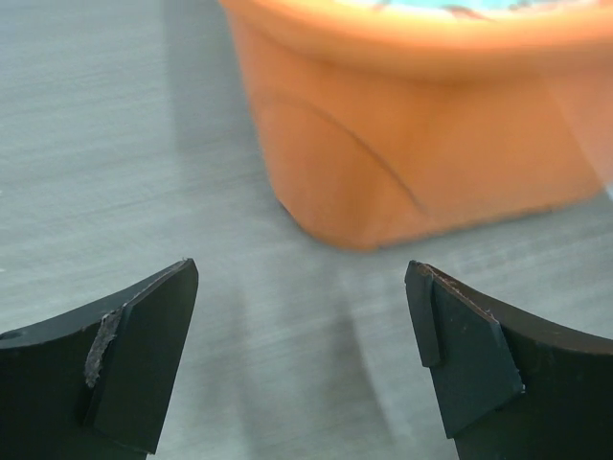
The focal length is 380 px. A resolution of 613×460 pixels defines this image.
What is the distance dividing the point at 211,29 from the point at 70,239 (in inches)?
9.03

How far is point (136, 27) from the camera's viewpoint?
1.136ft

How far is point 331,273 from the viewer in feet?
0.775

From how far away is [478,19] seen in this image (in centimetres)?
8.6

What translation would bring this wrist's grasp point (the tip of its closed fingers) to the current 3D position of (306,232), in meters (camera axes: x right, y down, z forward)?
(0.002, -0.016, 0.096)

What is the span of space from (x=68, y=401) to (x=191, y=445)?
14.0 centimetres

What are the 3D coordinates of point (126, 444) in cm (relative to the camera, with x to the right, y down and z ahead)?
(-4.7, 5.5, 9.6)

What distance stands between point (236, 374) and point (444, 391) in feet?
0.414

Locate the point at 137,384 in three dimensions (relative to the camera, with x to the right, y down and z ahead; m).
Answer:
(-0.046, 0.042, 0.100)

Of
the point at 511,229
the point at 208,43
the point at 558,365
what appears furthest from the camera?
the point at 208,43

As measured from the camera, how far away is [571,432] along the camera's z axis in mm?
64

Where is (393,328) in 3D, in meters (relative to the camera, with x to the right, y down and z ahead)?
(0.050, 0.058, 0.220)

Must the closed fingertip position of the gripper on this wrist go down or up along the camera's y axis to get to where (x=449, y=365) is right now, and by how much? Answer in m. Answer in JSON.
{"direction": "down", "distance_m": 0.023}

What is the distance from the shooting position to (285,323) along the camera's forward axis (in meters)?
0.220

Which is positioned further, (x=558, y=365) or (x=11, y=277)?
(x=11, y=277)

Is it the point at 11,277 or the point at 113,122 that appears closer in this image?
the point at 11,277

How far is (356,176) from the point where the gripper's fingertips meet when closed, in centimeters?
4.6

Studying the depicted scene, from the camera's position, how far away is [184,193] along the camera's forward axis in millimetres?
261

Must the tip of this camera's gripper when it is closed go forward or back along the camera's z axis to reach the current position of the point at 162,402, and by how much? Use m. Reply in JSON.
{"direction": "back", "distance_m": 0.032}

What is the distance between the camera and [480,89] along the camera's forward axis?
103 millimetres

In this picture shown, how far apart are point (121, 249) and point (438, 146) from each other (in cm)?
20.3

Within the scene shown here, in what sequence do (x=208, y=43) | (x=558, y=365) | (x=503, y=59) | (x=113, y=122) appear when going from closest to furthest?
1. (x=558, y=365)
2. (x=503, y=59)
3. (x=113, y=122)
4. (x=208, y=43)

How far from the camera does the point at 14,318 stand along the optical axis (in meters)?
0.217

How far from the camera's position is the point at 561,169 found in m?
0.173

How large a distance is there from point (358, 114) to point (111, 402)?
0.104 meters

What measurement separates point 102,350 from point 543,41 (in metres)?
0.126

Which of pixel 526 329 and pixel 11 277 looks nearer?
pixel 526 329
